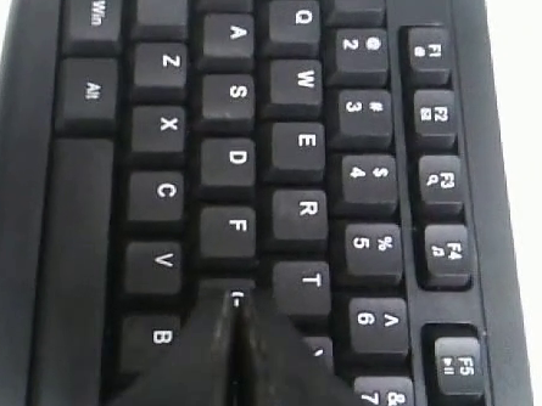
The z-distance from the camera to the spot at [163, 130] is 16.1cm.
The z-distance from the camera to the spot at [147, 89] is 16.4cm.
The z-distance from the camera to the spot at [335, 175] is 16.2cm.
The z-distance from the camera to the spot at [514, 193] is 18.8cm.
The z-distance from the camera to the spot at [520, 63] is 19.9cm.
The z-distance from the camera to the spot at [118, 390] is 14.6cm.
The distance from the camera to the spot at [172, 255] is 15.3cm.
